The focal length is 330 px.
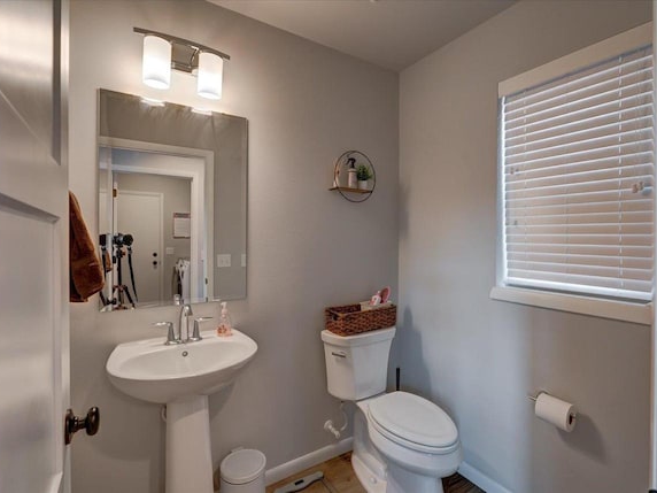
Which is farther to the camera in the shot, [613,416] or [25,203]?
[613,416]

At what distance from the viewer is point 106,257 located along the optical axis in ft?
4.58

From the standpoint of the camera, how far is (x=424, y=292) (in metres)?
2.09

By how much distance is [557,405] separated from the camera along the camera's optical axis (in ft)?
4.43

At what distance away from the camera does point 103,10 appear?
1381mm

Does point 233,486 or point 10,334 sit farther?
point 233,486

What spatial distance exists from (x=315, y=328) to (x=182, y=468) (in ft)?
2.95

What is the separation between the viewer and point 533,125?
5.05ft

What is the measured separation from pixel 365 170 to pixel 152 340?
150cm

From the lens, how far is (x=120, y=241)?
1.45 meters

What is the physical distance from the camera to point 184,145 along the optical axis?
158 centimetres

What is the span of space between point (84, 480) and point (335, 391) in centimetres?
118

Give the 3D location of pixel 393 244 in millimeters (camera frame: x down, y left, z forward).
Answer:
(-16, -453, 2261)

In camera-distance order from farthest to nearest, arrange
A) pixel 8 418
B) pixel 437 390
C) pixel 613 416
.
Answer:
pixel 437 390
pixel 613 416
pixel 8 418

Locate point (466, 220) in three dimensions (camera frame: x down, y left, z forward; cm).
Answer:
(-15, -78, 181)

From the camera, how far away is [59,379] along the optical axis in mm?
652

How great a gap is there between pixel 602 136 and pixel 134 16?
2046 mm

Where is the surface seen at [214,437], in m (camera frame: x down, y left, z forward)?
(0.95, 0.57, 1.63)

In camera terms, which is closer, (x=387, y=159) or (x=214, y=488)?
(x=214, y=488)

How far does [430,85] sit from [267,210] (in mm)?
1297

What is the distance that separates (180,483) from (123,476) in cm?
29

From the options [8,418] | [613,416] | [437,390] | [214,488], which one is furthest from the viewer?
[437,390]

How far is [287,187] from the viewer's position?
1845 mm
